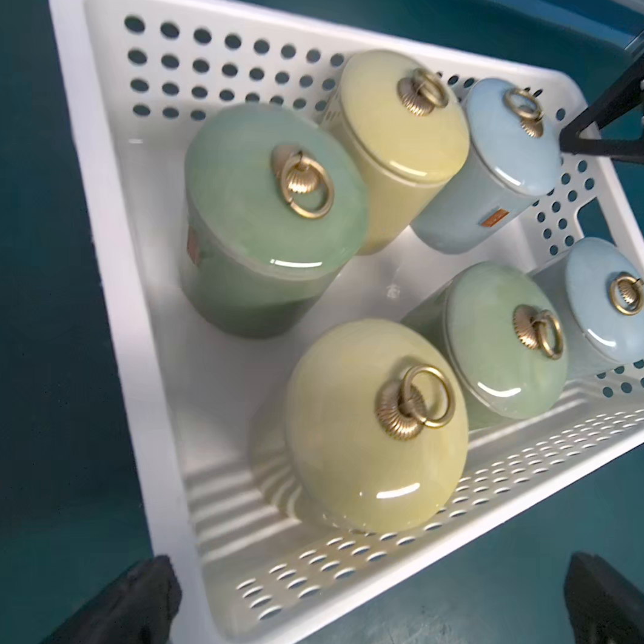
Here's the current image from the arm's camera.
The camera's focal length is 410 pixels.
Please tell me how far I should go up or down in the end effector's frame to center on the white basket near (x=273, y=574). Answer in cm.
Down by 8.5 cm
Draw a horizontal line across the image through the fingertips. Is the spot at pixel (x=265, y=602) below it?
Yes
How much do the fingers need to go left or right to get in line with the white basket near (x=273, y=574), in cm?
Left by 4.5 cm
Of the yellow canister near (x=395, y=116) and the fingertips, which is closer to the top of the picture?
The yellow canister near (x=395, y=116)
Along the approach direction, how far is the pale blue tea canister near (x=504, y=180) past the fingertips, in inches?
7.5 in
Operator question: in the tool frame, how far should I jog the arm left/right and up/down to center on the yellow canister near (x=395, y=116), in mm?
Right by 10 mm; up by 84 mm
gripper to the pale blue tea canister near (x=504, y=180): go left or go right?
Right
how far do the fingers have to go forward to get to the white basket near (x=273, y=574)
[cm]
5.3 cm
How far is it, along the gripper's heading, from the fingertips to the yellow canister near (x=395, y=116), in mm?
162 mm
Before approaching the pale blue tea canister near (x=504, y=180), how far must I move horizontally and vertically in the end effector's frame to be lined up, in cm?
Right by 7.7 cm; up by 5.1 cm
